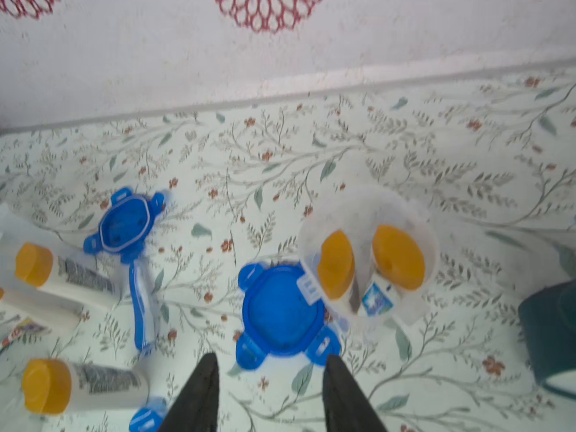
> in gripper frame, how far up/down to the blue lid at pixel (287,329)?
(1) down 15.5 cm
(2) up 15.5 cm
1
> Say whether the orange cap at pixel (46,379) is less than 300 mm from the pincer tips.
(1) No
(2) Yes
2
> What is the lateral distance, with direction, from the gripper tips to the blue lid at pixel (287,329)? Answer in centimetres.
right 1.5 cm
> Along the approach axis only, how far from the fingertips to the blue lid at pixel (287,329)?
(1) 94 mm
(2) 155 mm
2
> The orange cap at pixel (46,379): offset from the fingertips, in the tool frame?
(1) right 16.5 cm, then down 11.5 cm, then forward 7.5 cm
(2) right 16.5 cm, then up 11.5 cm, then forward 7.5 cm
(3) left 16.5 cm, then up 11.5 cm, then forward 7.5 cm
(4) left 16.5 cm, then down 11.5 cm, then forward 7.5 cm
4
